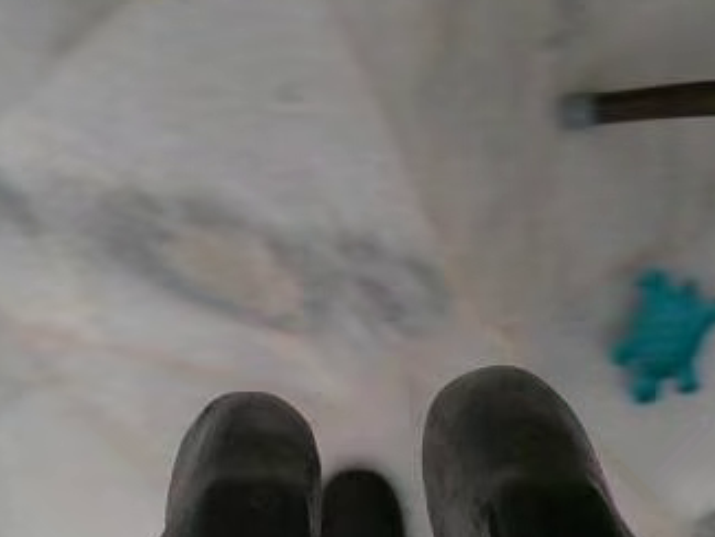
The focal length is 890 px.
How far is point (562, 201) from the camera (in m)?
0.651
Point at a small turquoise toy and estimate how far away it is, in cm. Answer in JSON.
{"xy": [672, 320], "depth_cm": 63.4}
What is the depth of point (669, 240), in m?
0.652
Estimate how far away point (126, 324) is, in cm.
65.2
